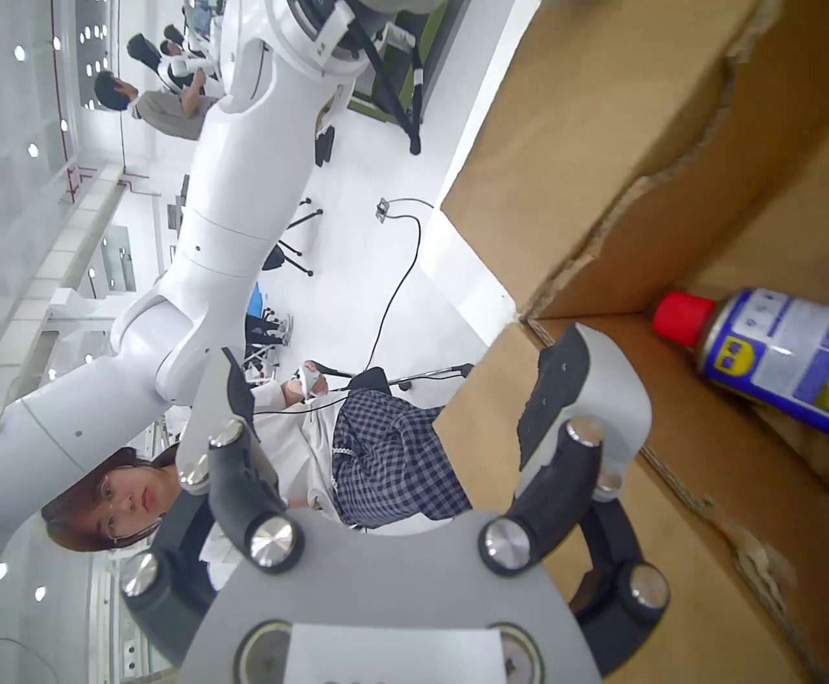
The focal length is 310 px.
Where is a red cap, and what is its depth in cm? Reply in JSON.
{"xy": [681, 314], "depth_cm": 19.0}
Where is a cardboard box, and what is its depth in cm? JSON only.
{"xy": [643, 155], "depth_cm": 12.3}
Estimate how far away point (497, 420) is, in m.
0.194
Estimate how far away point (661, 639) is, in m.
0.115
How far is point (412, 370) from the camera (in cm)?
162.6
